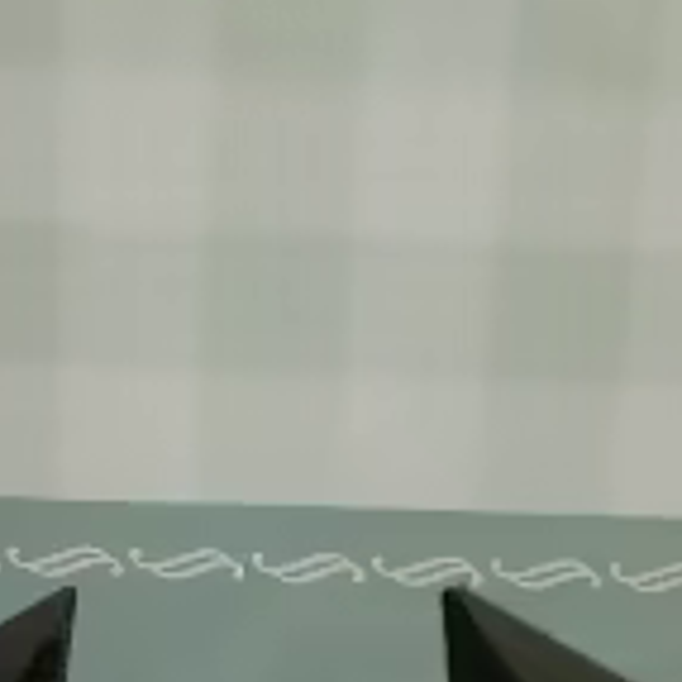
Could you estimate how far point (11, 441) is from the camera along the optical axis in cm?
31.6

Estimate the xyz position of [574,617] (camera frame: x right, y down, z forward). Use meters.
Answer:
(0.073, 0.087, 0.345)

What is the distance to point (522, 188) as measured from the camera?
12.67 inches

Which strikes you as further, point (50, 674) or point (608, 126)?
point (608, 126)

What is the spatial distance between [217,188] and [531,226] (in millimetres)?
91

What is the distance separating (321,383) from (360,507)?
40 millimetres

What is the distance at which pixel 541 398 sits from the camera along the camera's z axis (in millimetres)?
333

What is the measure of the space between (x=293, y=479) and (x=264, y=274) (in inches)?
2.46

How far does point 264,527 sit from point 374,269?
8.4 centimetres

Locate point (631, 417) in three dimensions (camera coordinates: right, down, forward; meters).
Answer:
(0.087, 0.023, 0.338)

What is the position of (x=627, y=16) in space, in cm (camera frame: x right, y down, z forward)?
(7.8, -8.9, 31.7)

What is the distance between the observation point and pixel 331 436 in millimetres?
327

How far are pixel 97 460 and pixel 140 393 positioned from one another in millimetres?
24

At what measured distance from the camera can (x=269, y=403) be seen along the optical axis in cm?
32.4

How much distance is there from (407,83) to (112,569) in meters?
0.167

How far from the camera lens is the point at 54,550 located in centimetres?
32.3

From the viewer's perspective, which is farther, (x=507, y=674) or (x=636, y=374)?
(x=636, y=374)

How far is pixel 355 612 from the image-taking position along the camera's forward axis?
1.103 feet

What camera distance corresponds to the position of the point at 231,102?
0.309m

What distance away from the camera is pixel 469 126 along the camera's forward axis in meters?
0.317

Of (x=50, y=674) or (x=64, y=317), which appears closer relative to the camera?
(x=50, y=674)
